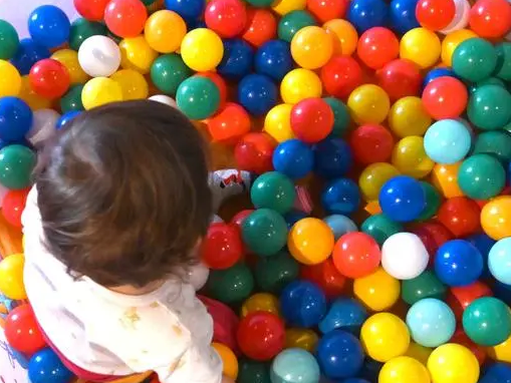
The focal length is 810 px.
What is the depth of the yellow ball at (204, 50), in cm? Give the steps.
Opposite edges: (201, 27), (201, 72)
True size ≈ 7.4 cm
Size in the image = 72 - 27 = 45 px
Distance from the camera = focal length * true size / size in the image = 810 * 7.4 / 45 = 133.2 cm
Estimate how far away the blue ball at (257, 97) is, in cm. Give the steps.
Opposite edges: (257, 73), (257, 116)
True size ≈ 7.2 cm
Size in the image = 116 - 73 = 43 px
Distance from the camera = focal length * true size / size in the image = 810 * 7.2 / 43 = 135.6 cm
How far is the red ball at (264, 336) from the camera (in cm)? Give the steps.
Opposite edges: (261, 311), (261, 361)
True size ≈ 6.9 cm
Size in the image = 361 - 311 = 50 px
Distance from the camera = focal length * true size / size in the image = 810 * 6.9 / 50 = 111.8 cm
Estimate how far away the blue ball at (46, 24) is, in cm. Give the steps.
Opposite edges: (50, 4), (50, 49)
True size ≈ 7.5 cm
Size in the image = 49 - 4 = 45 px
Distance from the camera = focal length * true size / size in the image = 810 * 7.5 / 45 = 135.0 cm
